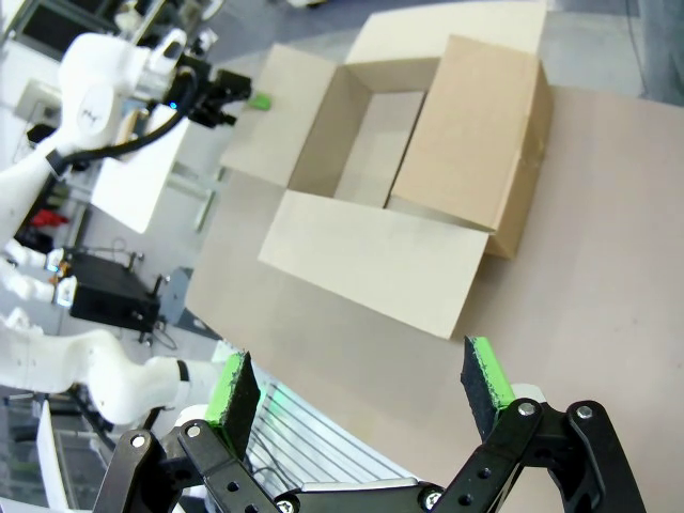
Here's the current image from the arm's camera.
Input: Determine whether the spot at <499, 305> is positioned at a distance of less than 71 centimeters from the camera. Answer in JSON.
Output: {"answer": true}
Input: Where along the depth axis is the spot at <564, 199>, counting from the camera (centimeters)? Roughly is fine. Answer in JSON.
Output: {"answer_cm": 44}
Input: Can you tell how much farther the camera is from the spot at <141, 228> than from the spot at <148, 367> (centimeters)? Roughly is fine. Answer in JSON.
Output: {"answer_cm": 72}
Input: which is nearer, the spot at <596, 50> or the spot at <583, 368>
Answer in JSON.
Output: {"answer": "spot at <583, 368>"}
Input: The spot at <533, 217> — depth (centimeters)? Roughly is fine. Answer in JSON.
Output: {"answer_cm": 47}
Input: Report the point-to-point distance between the spot at <596, 50> and the spot at <148, 367>. Answer in centimeters. Roughly is fine. Answer in JSON.
Output: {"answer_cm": 190}
